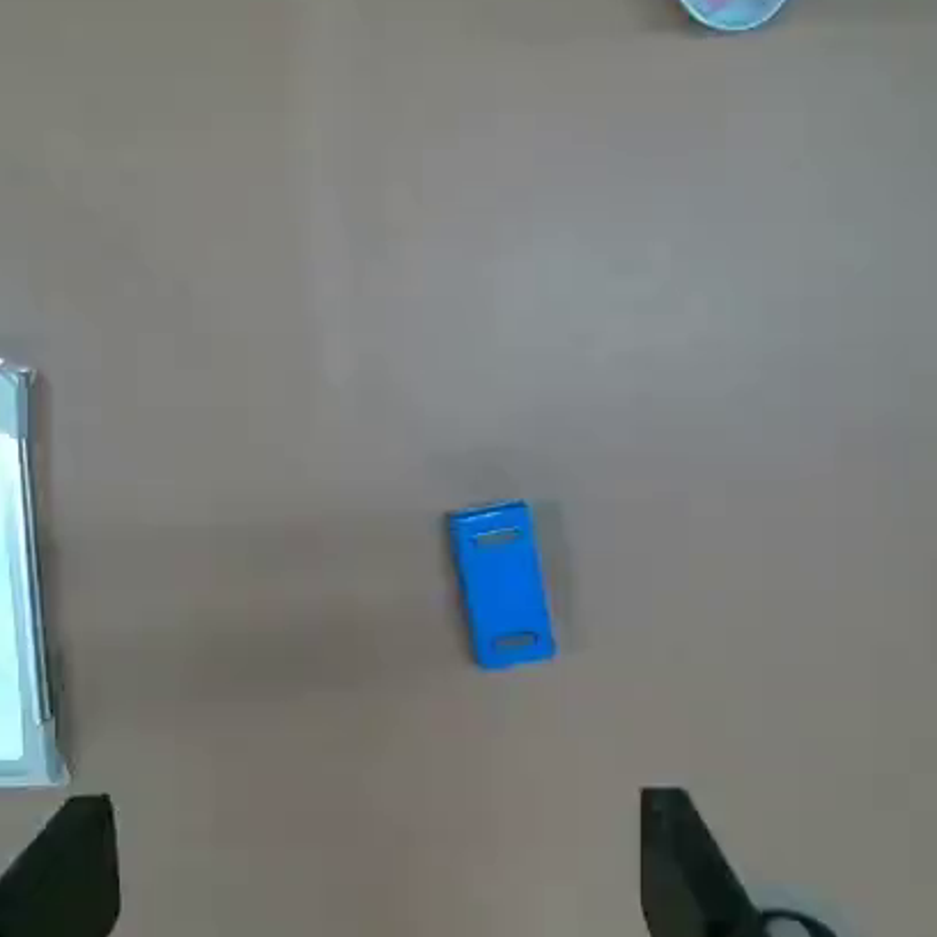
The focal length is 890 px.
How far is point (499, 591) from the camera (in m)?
0.599
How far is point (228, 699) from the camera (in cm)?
64.1
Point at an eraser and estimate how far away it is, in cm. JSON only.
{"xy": [501, 589], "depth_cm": 59.9}
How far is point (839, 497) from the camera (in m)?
0.624
